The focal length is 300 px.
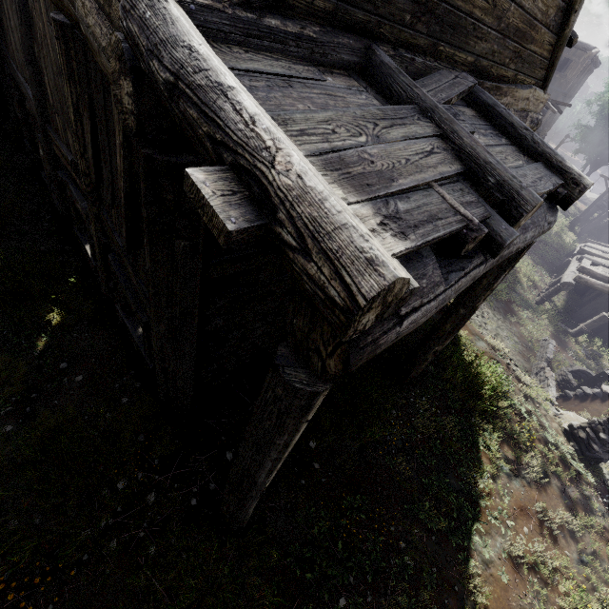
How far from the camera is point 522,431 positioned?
7.24 meters

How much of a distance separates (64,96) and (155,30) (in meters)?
3.72

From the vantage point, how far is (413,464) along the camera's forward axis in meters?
5.94

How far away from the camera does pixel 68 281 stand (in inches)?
253

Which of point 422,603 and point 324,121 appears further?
point 422,603

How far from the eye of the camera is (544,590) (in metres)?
5.08

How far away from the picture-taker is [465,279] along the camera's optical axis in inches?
98.3

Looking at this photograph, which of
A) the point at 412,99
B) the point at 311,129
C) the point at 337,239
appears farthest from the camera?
the point at 412,99

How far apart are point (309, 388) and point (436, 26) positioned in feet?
14.3

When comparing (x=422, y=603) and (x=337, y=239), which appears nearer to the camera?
(x=337, y=239)

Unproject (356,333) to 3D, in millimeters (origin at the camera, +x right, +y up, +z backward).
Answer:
(272, -152, -1600)

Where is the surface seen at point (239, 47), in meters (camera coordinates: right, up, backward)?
(-0.48, 1.91, -2.26)

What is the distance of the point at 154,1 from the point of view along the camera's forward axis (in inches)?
71.3

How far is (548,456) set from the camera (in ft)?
22.4

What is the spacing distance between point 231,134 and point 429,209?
4.63 ft

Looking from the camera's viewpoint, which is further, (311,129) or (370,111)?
(370,111)

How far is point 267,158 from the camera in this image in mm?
1484

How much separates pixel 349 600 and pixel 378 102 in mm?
6248

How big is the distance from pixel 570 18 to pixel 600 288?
15219 mm

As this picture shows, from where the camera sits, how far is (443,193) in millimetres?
2359

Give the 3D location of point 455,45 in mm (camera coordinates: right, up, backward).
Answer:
(1969, 3385, -3975)

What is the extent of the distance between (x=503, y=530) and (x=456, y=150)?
659cm

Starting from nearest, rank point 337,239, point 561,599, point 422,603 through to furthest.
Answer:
1. point 337,239
2. point 422,603
3. point 561,599
